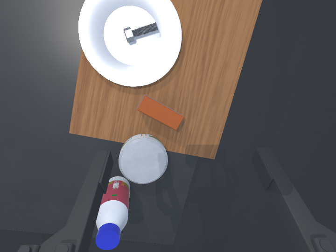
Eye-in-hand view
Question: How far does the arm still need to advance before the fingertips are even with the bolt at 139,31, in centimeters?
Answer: Approx. 24.1 centimeters

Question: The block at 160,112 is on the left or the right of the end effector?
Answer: Left

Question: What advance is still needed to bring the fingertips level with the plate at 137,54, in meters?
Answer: Approx. 0.239 meters

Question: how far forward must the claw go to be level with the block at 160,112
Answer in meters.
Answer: Approx. 0.171 meters

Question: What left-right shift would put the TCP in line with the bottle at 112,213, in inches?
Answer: Left 3.4 inches

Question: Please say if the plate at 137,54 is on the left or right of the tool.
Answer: Left

